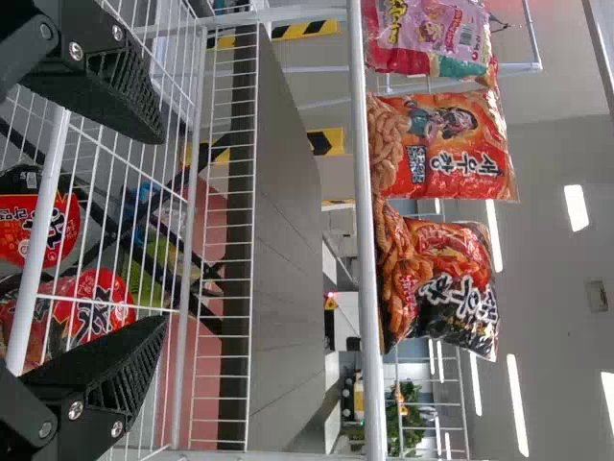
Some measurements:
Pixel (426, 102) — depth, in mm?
547 mm

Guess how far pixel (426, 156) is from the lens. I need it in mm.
510 mm

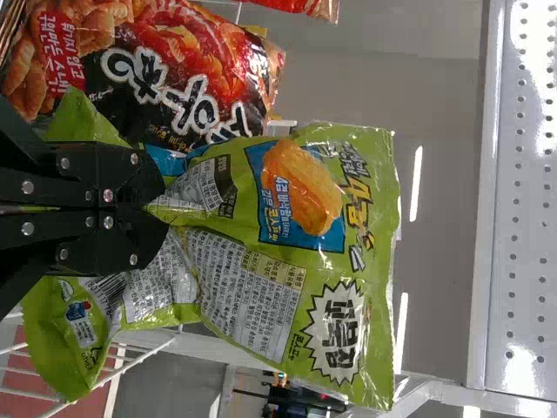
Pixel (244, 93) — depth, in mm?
291 mm

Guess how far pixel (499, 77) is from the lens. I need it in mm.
313 mm

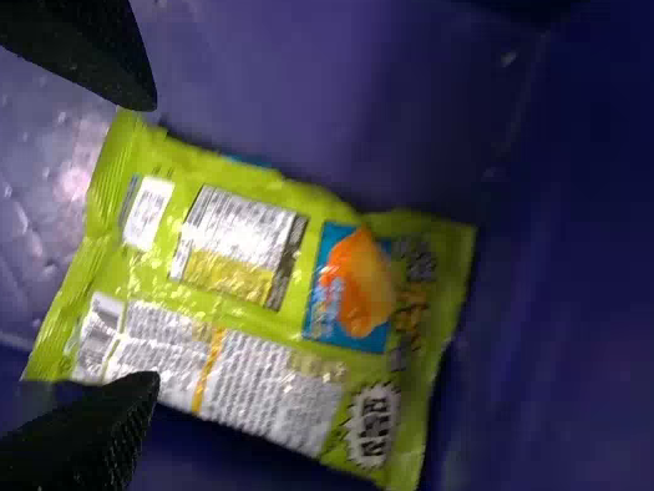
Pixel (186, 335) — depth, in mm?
281 mm

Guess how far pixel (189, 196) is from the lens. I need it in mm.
288 mm

